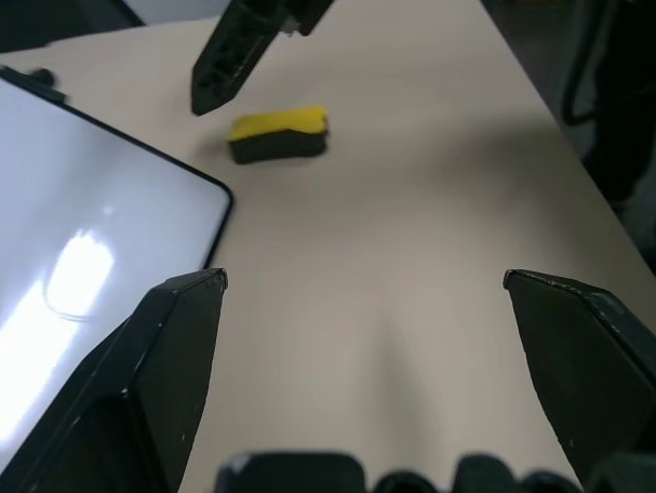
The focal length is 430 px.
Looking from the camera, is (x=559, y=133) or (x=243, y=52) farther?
(x=559, y=133)

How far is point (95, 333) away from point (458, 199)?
0.643 feet

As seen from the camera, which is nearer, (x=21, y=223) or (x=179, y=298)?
(x=179, y=298)

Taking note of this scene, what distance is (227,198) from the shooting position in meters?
0.264

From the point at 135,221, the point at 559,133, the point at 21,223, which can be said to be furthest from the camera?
the point at 559,133

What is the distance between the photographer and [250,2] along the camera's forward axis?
228mm

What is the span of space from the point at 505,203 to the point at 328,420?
0.154m

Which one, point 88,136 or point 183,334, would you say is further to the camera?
point 88,136

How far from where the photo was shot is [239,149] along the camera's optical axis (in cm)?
29.2

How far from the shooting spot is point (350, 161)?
0.287 metres

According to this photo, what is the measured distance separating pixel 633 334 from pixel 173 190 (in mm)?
229

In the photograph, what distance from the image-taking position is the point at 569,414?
7.5cm

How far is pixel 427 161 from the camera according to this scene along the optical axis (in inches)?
10.86

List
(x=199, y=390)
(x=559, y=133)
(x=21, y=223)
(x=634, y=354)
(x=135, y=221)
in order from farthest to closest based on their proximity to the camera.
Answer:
(x=559, y=133)
(x=135, y=221)
(x=21, y=223)
(x=199, y=390)
(x=634, y=354)

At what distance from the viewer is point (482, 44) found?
389mm

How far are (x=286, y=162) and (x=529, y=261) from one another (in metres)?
0.166

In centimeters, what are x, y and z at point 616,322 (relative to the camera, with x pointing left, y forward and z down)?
(-4.6, 6.7, 1.2)

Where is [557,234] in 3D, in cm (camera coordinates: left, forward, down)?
(-11.9, 22.0, -0.6)

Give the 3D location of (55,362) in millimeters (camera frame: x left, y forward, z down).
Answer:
(103, 161, 44)

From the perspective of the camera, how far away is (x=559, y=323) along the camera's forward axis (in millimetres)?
79

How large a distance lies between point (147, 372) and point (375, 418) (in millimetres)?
123

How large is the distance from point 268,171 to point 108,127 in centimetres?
9.9

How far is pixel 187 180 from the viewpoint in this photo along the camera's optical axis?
0.834 ft
